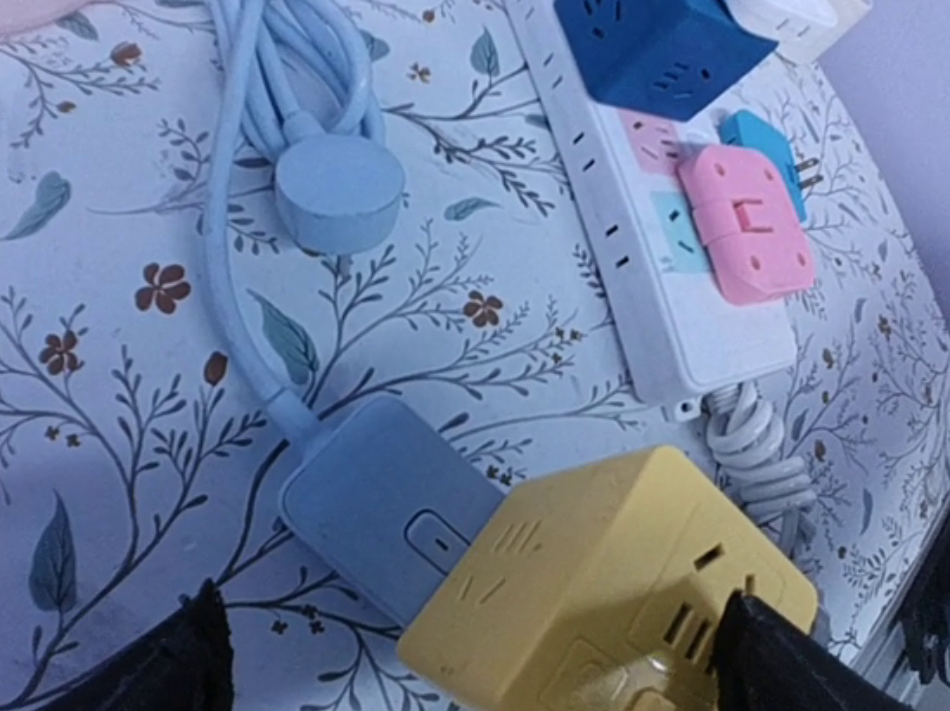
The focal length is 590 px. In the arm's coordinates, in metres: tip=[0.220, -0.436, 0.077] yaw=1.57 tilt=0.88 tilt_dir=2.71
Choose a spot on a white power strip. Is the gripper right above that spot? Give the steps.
White power strip: pixel (691, 343)
Spot straight below the gripper: (474, 637)
Offset right in the picture ≈ 0.105 m
Offset up in the picture ≈ 0.080 m
Picture right, in the arm's axes = (cos(yaw), sin(yaw)) = (cos(1.57), sin(1.57)) = (0.001, 1.000)
Picture up, in the arm's axes = (-sin(yaw), cos(yaw)) = (-1.000, 0.001)
Move = offset right * picture right + offset up * picture up = 0.105 * (0.001, 1.000) + 0.080 * (-1.000, 0.001) = (-0.080, 0.105) m
Target = tip + move = (0.220, -0.436) + (-0.080, 0.105) = (0.140, -0.331) m
Length of the move = sqrt((-0.080)^2 + 0.105^2) = 0.132 m
Lined up (within 0.02 m)? 0.132 >= 0.02, so no
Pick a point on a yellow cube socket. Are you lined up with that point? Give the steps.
Yellow cube socket: pixel (571, 623)
Spot straight below the gripper: (474, 637)
Offset right in the picture ≈ 0.008 m
Offset up in the picture ≈ 0.003 m
Picture right, in the arm's axes = (cos(yaw), sin(yaw)) = (cos(1.57), sin(1.57)) = (0.001, 1.000)
Picture up, in the arm's axes = (-sin(yaw), cos(yaw)) = (-1.000, 0.001)
Move = offset right * picture right + offset up * picture up = 0.008 * (0.001, 1.000) + 0.003 * (-1.000, 0.001) = (-0.003, 0.008) m
Target = tip + move = (0.220, -0.436) + (-0.003, 0.008) = (0.217, -0.428) m
Length of the move = sqrt((-0.003)^2 + 0.008^2) = 0.009 m
Lined up (within 0.02 m)? 0.009 < 0.02, so yes
